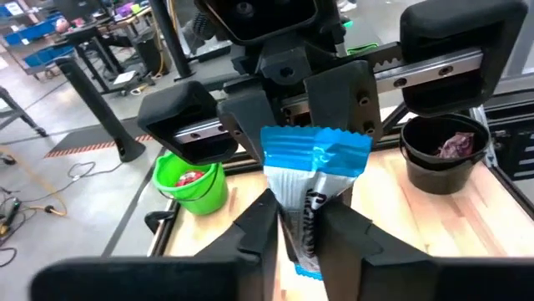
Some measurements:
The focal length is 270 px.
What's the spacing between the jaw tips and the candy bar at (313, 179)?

approx 1.1 in

